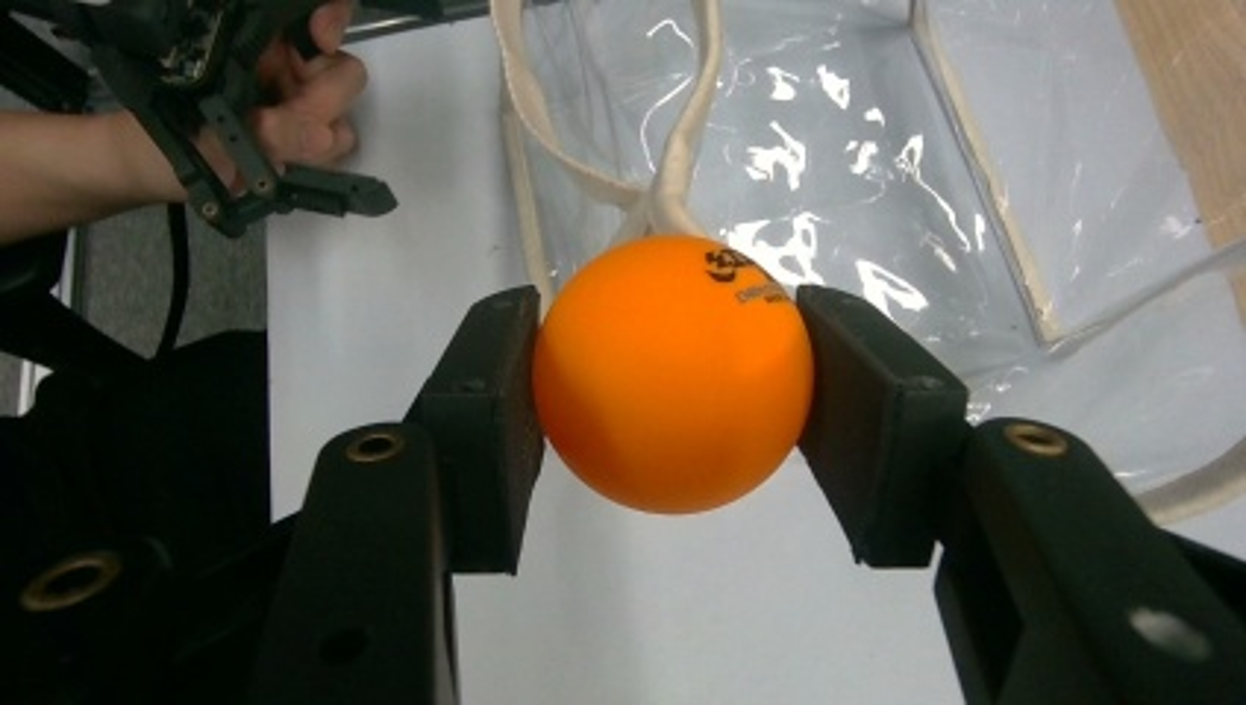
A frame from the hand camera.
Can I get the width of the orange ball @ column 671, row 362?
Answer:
Around 0.043 metres, I'd say.
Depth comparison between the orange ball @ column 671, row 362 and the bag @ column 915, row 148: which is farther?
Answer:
I'd go with the bag.
